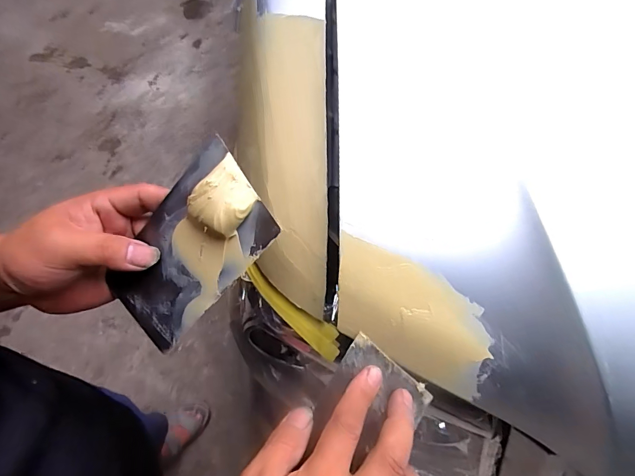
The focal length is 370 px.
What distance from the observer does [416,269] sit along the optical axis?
0.837ft

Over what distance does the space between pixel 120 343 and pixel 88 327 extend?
0.453ft

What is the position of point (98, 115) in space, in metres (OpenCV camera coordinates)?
(-1.169, -0.651, 1.909)

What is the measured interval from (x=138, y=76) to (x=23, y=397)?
2.332 metres

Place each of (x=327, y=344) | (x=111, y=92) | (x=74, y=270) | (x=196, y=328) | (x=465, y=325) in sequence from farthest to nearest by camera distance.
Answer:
(x=111, y=92)
(x=196, y=328)
(x=327, y=344)
(x=465, y=325)
(x=74, y=270)

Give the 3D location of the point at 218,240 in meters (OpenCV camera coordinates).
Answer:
(-0.064, 0.001, 0.234)

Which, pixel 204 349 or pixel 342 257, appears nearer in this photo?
pixel 342 257

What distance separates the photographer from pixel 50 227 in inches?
8.94

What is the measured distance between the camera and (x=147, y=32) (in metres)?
2.405

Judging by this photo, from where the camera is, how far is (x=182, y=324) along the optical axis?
9.85 inches

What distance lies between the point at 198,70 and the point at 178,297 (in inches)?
96.40

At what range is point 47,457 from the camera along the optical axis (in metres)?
0.244

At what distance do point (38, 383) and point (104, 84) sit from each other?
236.9 centimetres

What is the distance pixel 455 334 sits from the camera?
0.840 feet

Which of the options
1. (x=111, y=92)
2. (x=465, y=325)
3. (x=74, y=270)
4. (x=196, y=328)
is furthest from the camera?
(x=111, y=92)

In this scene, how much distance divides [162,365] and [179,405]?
164 millimetres

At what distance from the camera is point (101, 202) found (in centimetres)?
24.5

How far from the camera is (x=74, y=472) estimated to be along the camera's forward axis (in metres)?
0.257

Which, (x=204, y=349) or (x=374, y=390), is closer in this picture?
(x=374, y=390)

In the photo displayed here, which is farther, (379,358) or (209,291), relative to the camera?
(379,358)

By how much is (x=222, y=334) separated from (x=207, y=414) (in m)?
0.259

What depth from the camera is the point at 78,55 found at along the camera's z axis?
223.7cm

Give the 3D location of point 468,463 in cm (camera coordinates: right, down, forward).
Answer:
(18.0, 27.3, 46.2)
